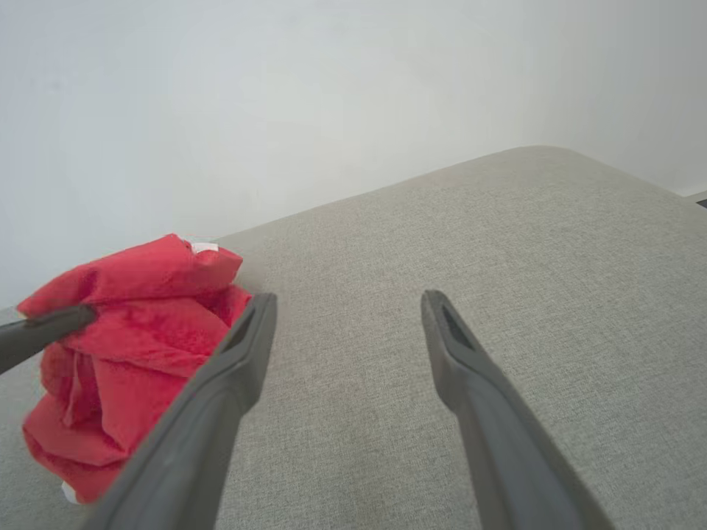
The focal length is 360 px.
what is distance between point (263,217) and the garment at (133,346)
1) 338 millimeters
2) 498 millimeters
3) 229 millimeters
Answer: 2
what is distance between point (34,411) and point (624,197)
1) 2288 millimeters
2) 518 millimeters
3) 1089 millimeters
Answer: 2
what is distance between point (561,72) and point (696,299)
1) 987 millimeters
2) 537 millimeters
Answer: 2
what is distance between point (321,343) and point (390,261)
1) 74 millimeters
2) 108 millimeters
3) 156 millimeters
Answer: 2
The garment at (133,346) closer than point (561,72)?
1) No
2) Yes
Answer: 2
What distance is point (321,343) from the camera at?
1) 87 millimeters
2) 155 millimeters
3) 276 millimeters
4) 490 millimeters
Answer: 3
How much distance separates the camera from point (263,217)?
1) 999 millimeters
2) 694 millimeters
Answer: 2
